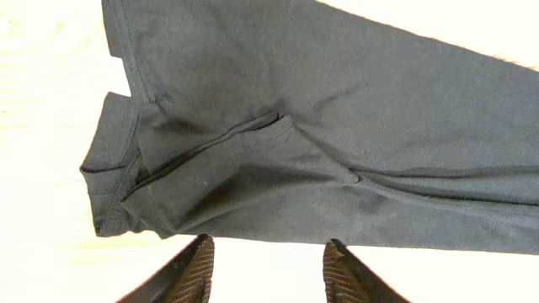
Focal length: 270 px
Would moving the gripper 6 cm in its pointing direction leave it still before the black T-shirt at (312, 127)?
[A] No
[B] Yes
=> [B]
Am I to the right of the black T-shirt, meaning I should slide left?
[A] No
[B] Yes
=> [A]
